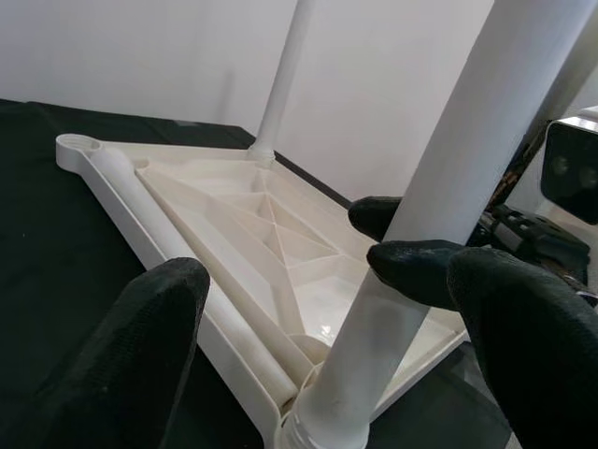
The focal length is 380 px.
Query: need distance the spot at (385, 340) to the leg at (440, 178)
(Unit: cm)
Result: 9.2 cm
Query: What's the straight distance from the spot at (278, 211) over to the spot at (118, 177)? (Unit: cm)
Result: 21.4 cm
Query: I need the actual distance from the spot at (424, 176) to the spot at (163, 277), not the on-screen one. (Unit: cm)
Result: 14.2 cm
